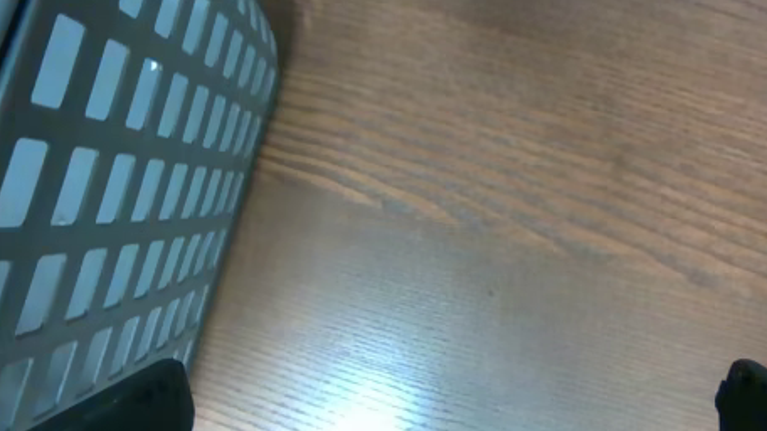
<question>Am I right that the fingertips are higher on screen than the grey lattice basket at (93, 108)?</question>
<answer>no</answer>
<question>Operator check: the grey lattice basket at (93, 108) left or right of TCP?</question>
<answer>left</answer>
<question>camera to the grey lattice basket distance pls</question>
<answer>18.4 cm</answer>
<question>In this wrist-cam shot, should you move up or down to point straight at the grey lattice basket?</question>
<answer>up</answer>
